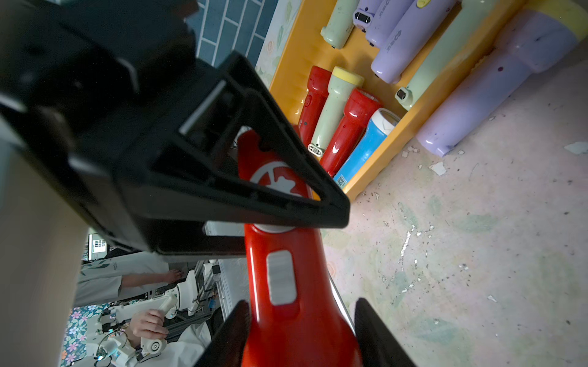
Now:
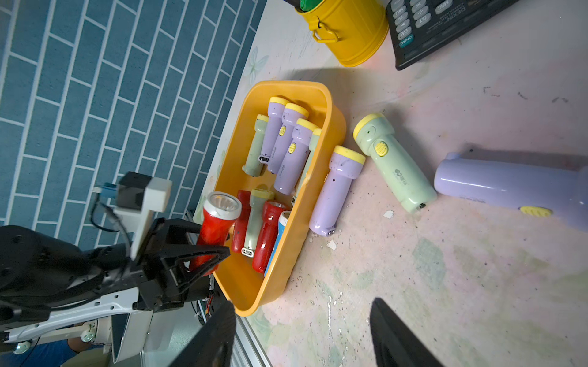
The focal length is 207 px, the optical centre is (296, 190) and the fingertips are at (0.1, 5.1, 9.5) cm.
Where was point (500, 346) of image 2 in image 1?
out of view
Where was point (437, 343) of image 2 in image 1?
[568, 326]
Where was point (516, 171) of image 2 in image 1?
out of view
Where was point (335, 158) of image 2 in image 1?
[528, 24]
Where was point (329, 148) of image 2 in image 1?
[517, 2]
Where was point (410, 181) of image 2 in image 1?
out of view
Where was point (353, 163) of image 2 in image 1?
[565, 39]
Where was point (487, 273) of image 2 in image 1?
out of view
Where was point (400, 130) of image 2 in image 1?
out of view
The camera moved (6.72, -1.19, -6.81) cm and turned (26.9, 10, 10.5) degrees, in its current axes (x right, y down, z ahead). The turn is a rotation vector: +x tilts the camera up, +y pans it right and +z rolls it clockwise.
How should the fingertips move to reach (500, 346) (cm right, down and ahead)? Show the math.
Match in image 1: out of view, so can't triangulate
Estimated depth ≈ 18.3 cm
Right of the camera ≈ 18.2 cm
Down from the camera ≈ 13.0 cm
Offset = (right, down, depth) - fingertips = (18.2, 13.0, 18.3) - (0.1, 5.1, 9.5) = (18.1, 7.9, 8.8) cm
Between the fingers? no
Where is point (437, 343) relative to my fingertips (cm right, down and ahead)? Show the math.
Match in image 1: (568, 326)
Lens distortion: small
Without the rotation = (568, 326) rotated by (-26.9, -10, -10.5) degrees = (604, 396)
Disparity in x = 604 - 437 = 167 px
Pixels from centre = 604 - 296 = 308 px
Depth = (focal length × move right - pixels from centre × move ahead) / disparity = (207 × 6.72 - 308 × (-6.81)) / 167 = (1391.04 - (-2097.48)) / 167 = 3488.52 / 167 = 20.9 cm
Right of the camera ≈ 14.2 cm
Down from the camera ≈ 14.5 cm
Offset = (right, down, depth) - fingertips = (14.2, 14.5, 20.9) - (0.1, 5.1, 9.5) = (14.1, 9.4, 11.4) cm
Between the fingers? no
